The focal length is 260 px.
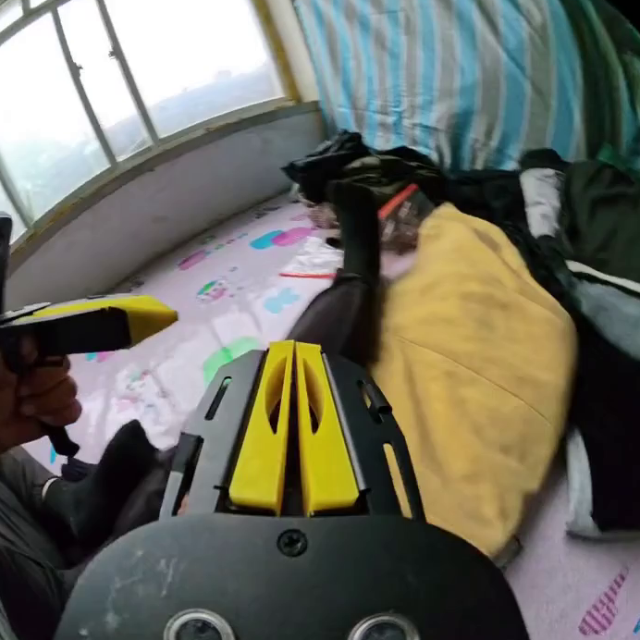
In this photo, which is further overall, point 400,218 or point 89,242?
point 89,242

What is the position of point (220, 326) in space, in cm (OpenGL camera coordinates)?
(-27.1, -1.7, -67.9)

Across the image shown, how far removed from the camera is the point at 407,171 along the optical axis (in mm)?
815

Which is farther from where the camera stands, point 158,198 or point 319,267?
point 158,198

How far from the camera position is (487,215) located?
717 millimetres

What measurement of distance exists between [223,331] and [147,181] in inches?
44.02

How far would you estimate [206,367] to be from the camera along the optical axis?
56.8 centimetres

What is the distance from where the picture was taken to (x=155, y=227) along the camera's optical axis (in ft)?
4.087

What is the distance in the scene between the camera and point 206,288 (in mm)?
860

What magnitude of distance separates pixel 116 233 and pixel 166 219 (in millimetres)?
303

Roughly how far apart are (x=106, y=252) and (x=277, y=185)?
112.8 centimetres

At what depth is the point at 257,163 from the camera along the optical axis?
1427 millimetres

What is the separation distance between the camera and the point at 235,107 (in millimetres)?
1382

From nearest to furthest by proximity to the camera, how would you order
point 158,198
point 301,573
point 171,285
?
point 301,573, point 171,285, point 158,198

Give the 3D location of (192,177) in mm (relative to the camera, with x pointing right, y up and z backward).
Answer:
(-692, 824, -1244)

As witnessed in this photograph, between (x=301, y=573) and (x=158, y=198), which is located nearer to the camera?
(x=301, y=573)

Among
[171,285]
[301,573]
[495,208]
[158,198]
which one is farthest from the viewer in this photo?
[158,198]

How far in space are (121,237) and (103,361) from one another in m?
0.869

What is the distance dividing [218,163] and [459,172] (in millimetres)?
1244

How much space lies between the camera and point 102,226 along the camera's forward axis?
104.7 cm

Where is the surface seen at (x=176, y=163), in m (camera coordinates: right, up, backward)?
(-0.757, 0.881, -1.151)

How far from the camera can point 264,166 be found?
1463mm

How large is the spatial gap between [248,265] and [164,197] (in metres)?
0.817
